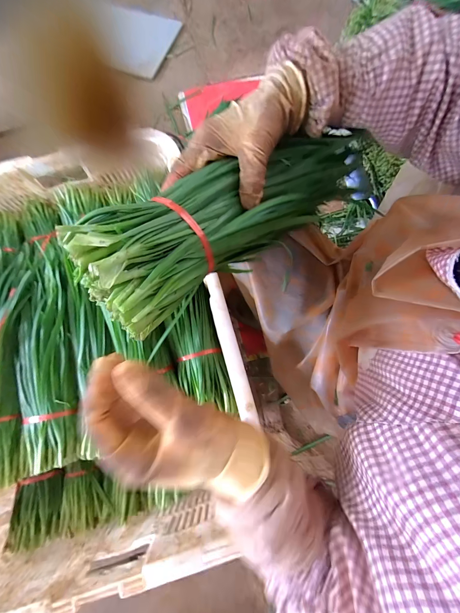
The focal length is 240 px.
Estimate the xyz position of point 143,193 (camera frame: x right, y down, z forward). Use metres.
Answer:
(-0.176, -0.230, 0.499)

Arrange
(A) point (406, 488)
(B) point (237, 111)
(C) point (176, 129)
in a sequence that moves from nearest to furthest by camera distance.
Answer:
1. (A) point (406, 488)
2. (B) point (237, 111)
3. (C) point (176, 129)

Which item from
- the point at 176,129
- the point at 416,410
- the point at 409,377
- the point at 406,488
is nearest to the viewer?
the point at 406,488

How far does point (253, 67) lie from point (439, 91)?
1145mm

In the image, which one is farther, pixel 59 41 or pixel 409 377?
pixel 59 41

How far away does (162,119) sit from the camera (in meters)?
0.939

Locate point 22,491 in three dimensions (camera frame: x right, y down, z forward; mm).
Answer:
(-348, 312, 412)

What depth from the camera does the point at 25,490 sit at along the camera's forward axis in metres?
0.411

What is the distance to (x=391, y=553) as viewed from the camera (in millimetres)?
155

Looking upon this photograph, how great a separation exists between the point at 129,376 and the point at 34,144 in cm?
122.9

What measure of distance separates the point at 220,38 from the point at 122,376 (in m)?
1.498

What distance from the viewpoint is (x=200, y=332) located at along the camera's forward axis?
39.9cm

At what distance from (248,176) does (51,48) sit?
141.8 centimetres

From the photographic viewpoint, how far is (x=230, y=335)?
0.363m

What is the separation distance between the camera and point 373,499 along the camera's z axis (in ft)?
0.606

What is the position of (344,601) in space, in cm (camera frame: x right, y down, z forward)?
(8.4, 21.7, 17.9)

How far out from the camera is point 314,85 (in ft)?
0.711

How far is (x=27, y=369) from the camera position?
0.390 meters

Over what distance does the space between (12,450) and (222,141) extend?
1.710ft

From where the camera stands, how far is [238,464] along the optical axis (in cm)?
17.7

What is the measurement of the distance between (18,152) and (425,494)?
1375 millimetres

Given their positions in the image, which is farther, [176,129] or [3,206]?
[176,129]

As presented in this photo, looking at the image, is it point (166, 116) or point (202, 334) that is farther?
point (166, 116)
